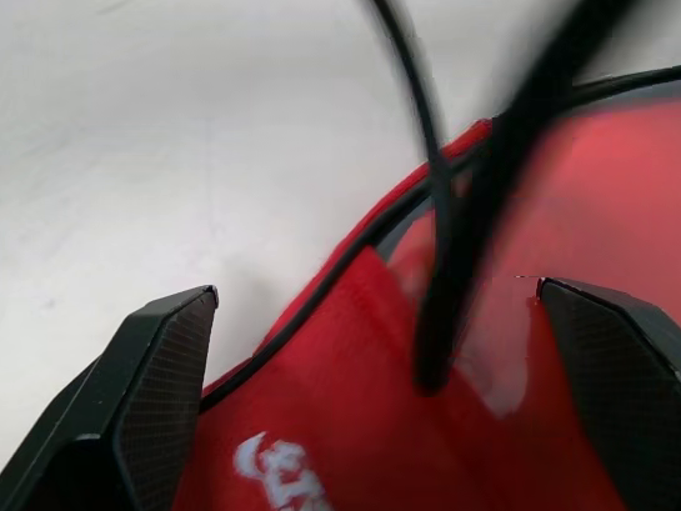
How far away does the spot at [191, 226] sit from the point where this was shot? Use centimeters.

About 14 centimeters.

Which is nearer to us in this shot, the spot at [49, 233] or the spot at [305, 294]?

The nearer one is the spot at [305, 294].

How far off is the spot at [315, 509] from the spot at [158, 330]? Use centimeters.

roughly 4 centimeters

Answer this for the image: the spot at [345, 271] closer to the camera than the spot at [315, 509]? (Y/N)

N

